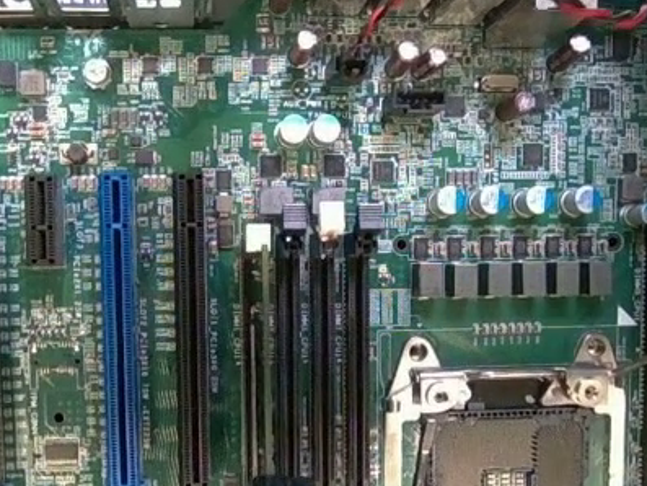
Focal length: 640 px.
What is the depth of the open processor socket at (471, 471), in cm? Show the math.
Physical size ≈ 7.8 cm
Edges: (384, 473), (625, 469)
Size in the image = √((625 − 384)² + (473 − 469)²) = 241 px
Distance from the camera = focal length × physical size / size in the image = 640 × 7.8 / 241 = 20.7 cm
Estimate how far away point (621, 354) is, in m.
0.199
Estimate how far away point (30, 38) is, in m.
0.183
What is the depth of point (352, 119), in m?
0.190
